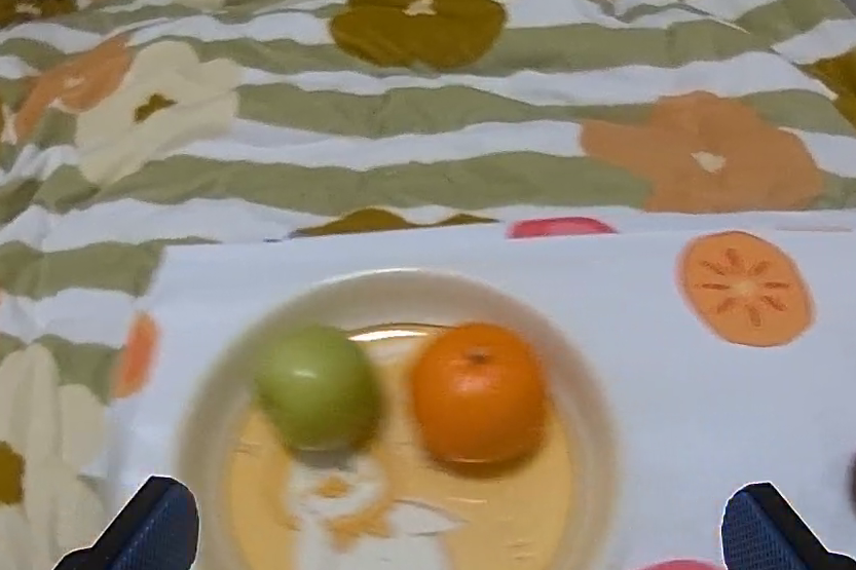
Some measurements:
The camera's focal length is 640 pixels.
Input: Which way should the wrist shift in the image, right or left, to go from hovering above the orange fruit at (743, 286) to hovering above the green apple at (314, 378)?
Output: Left.
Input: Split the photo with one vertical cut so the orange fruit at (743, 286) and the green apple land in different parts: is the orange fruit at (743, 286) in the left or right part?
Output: Right.
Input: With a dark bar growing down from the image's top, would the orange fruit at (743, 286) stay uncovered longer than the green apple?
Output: No.
